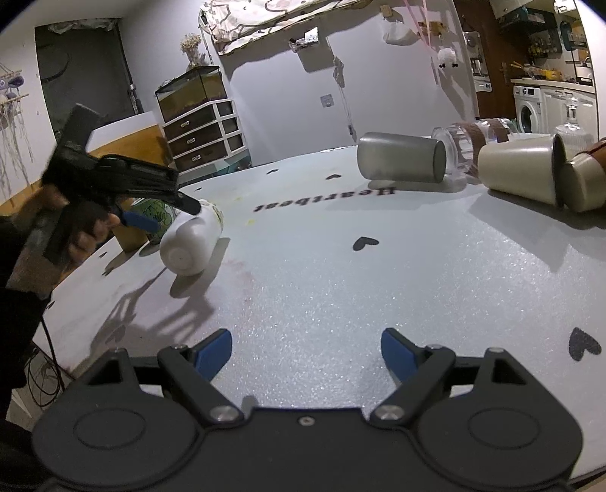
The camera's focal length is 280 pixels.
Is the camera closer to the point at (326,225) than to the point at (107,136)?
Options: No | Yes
Yes
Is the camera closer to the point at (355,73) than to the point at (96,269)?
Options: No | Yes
No
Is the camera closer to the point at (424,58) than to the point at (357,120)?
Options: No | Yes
Yes
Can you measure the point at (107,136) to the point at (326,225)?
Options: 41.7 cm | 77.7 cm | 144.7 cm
144.7 cm
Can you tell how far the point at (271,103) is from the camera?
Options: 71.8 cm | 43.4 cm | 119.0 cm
119.0 cm
